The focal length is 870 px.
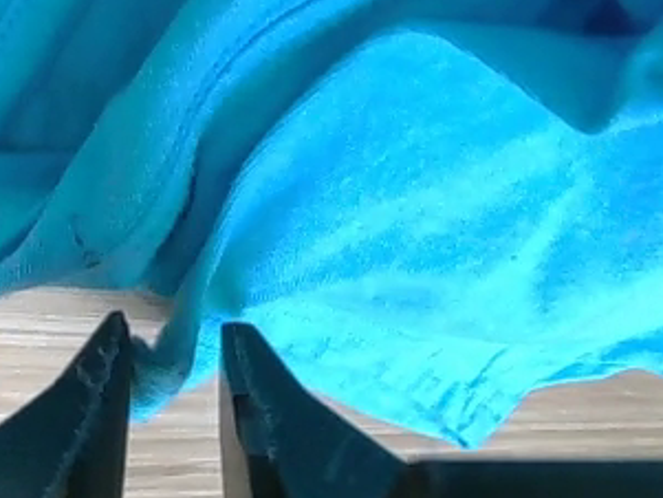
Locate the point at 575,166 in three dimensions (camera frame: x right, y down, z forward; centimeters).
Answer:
(3.9, -1.3, 14.7)

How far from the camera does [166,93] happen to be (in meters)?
0.112

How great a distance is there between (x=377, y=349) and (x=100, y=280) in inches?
3.49

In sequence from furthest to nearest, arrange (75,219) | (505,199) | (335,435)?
(505,199) → (75,219) → (335,435)

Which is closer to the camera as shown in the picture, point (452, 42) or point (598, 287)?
point (452, 42)

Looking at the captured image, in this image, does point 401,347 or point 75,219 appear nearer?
point 75,219

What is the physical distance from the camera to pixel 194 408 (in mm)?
210

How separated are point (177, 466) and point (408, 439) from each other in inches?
2.94

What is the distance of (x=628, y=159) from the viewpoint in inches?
5.77

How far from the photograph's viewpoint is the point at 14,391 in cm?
17.8

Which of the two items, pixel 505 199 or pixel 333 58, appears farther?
pixel 505 199

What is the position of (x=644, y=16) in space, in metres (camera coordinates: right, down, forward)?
(0.040, -0.030, 0.118)

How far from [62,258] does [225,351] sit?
28mm

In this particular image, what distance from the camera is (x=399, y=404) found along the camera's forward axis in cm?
22.7

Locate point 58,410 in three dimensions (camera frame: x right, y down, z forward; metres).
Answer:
(-0.032, 0.019, 0.098)

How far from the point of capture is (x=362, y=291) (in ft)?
0.513

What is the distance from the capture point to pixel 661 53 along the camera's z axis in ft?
0.384

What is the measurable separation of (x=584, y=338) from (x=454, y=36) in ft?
0.292

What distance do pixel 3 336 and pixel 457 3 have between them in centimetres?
10.6

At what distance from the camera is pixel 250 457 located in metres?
0.087

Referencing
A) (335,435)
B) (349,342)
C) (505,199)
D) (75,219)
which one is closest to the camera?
(335,435)

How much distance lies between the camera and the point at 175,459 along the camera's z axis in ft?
0.732
